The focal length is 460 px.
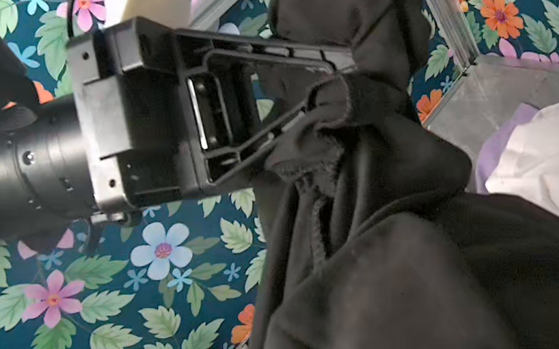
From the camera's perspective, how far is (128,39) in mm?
182

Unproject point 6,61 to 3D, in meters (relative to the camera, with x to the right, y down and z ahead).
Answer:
(-0.126, -0.051, 0.239)

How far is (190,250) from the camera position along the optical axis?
0.763m

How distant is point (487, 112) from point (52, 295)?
701mm

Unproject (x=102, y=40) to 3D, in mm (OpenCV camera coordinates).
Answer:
(-65, -49, 187)

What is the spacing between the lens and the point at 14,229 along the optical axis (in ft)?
0.786

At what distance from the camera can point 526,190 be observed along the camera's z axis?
1.582ft

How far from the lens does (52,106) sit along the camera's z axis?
228mm

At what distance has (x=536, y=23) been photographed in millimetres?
680

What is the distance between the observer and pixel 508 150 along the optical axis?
0.522 m

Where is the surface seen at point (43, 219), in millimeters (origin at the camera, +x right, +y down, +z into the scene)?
(-107, 19, 235)

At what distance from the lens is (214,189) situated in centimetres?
19.2

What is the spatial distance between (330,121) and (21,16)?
0.543 metres

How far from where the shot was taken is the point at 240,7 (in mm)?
683
